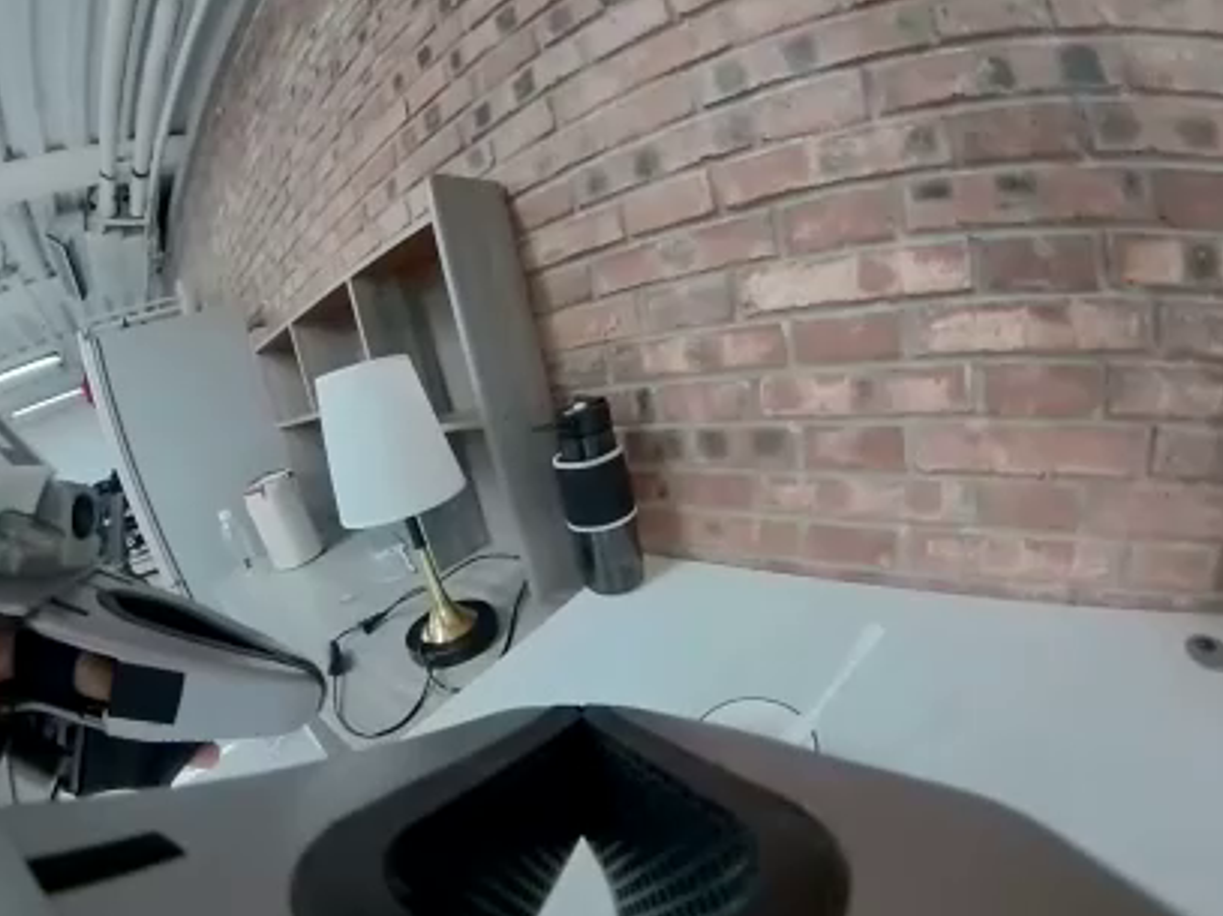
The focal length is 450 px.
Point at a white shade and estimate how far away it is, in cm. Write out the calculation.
Location: (392, 464)
Opposite edges: (328, 455), (439, 428)
Apparent size = sqrt((439 - 328)^2 + (455 - 428)^2) = 114 px
Actual size ≈ 12.8 cm
Distance from the camera = focal length * actual size / apparent size = 450 * 12.8 / 114 = 50.5 cm
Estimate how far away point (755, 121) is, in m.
0.365
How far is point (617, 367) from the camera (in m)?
0.586
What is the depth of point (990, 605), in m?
0.382
